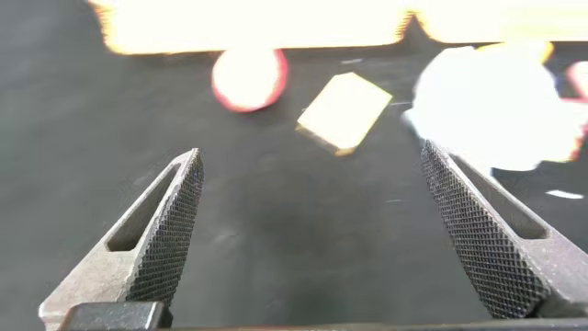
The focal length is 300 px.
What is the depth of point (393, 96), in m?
0.407
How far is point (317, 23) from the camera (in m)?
0.394
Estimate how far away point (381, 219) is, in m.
0.315
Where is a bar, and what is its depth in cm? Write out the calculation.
Pixel: (344, 111)
Edges: (320, 92), (369, 129)
Size in pixels = sqrt((369 - 320)^2 + (129 - 92)^2) = 61 px
Actual size ≈ 8.0 cm
Depth = focal length * actual size / size in pixels = 300 * 8.0 / 61 = 39.3 cm
